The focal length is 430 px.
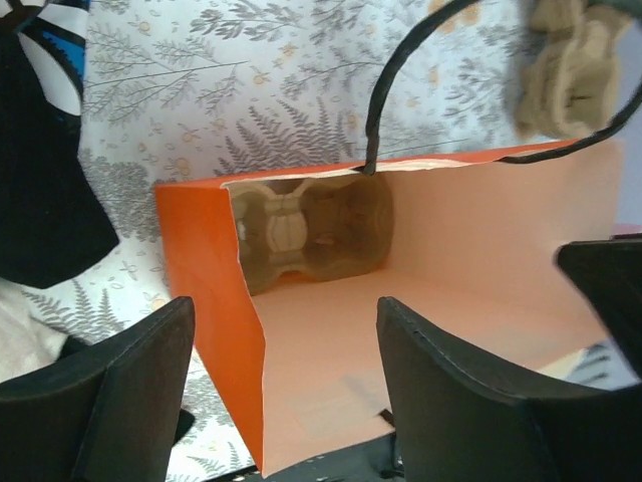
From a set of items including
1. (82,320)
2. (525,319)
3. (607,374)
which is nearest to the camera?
(525,319)

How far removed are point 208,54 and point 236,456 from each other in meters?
0.404

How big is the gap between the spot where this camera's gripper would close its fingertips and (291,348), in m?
0.139

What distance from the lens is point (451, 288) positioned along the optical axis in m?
0.352

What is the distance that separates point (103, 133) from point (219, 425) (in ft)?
0.999

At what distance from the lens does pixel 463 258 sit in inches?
13.23

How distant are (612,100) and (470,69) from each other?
17.1 cm

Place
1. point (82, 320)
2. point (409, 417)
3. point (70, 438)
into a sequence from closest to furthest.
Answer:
point (70, 438)
point (409, 417)
point (82, 320)

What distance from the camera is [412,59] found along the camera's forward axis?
1.575 feet

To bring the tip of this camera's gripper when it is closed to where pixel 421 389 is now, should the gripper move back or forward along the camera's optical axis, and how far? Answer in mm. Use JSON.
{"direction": "back", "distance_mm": 49}

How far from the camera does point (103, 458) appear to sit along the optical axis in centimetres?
7.3

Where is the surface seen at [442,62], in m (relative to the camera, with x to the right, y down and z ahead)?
(0.137, -0.202, 0.498)

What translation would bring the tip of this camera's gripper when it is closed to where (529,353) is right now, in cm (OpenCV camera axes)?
(12.7, 4.3, 9.7)

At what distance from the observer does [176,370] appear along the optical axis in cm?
11.9

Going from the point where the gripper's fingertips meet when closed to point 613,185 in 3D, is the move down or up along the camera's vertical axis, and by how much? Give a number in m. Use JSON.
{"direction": "up", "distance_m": 0.049}

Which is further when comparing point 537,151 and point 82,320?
point 82,320

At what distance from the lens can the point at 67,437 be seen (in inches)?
2.40

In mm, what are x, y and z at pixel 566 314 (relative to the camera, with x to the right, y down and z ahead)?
(145, 44, 264)

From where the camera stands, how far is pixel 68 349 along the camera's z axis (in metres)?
0.349

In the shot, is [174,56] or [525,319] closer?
[525,319]

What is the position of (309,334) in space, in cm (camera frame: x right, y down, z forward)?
(-0.9, 6.5, 30.0)

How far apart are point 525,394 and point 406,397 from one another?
5.2 centimetres

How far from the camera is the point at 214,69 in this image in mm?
388

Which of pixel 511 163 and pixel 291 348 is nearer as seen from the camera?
pixel 511 163

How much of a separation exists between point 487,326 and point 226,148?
27.0 cm

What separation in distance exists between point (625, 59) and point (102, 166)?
0.694 metres

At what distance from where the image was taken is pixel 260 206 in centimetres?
37.8
